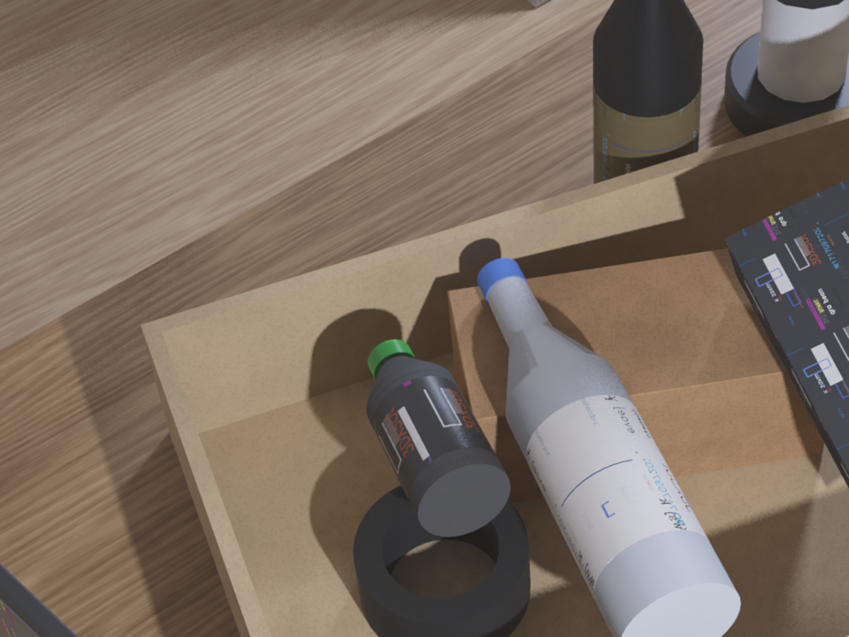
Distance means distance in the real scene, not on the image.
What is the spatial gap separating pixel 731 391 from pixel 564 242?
17.6 cm

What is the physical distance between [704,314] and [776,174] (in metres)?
0.156

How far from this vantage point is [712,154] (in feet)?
4.797

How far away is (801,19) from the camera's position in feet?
5.069

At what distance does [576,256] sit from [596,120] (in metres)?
0.098

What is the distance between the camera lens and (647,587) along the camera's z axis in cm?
119.2

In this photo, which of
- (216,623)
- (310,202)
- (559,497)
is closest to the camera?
(559,497)

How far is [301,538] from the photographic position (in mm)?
1420

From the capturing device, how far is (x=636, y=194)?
145.7cm

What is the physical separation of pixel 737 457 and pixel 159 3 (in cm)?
175.4

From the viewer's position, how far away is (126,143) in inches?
110.51

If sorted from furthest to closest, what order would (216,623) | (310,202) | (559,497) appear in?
(310,202) > (216,623) > (559,497)

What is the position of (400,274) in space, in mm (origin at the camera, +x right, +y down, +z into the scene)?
(-16, -30, 1433)

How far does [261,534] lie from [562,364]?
0.260 meters

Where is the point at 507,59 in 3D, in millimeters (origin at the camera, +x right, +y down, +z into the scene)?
(114, -354, 2862)

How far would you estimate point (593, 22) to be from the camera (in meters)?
1.733

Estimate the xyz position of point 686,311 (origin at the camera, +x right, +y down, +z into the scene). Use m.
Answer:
(0.175, -0.004, 1.396)

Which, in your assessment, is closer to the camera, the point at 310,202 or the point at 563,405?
the point at 563,405

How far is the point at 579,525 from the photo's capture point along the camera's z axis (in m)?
1.242

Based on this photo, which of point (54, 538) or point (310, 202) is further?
point (310, 202)

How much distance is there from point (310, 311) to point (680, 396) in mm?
259

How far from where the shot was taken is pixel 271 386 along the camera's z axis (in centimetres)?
147.3

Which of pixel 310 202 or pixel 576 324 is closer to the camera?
pixel 576 324
